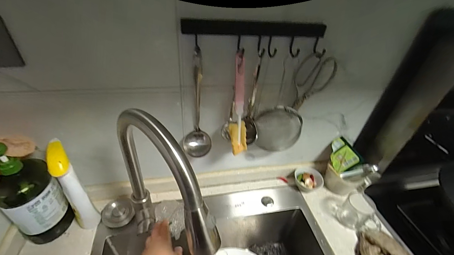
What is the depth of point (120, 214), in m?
0.57
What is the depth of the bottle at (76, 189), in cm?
49.6
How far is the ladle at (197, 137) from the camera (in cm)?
49.1
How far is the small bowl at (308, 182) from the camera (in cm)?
71.2
